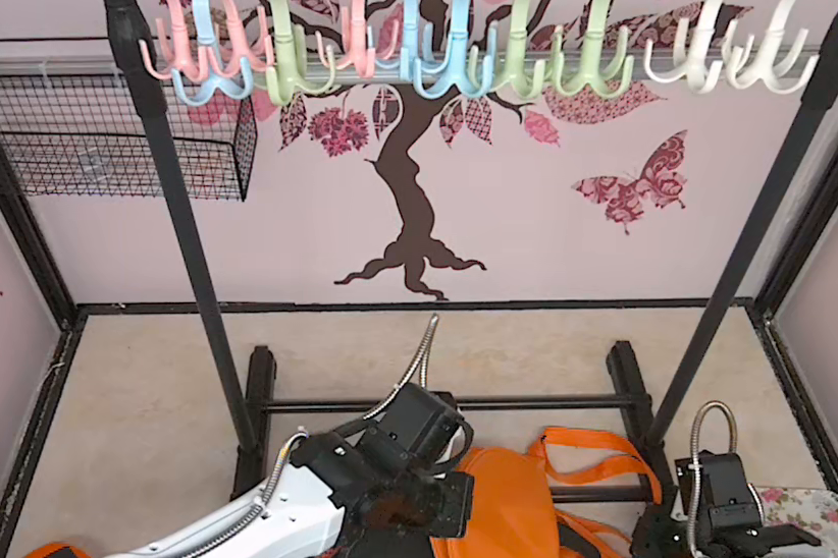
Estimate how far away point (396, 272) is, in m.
1.230
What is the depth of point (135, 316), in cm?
124.1
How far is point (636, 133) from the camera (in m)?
1.059
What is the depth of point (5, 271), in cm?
109.6
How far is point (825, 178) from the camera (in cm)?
107.7
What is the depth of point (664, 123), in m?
1.045
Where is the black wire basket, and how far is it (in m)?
(50, 141), 1.235 m
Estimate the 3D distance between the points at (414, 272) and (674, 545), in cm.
63.0
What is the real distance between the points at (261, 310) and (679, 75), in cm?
80.2
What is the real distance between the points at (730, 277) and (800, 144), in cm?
16.5
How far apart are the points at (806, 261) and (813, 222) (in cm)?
7.2
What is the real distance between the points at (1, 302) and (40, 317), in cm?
12.2
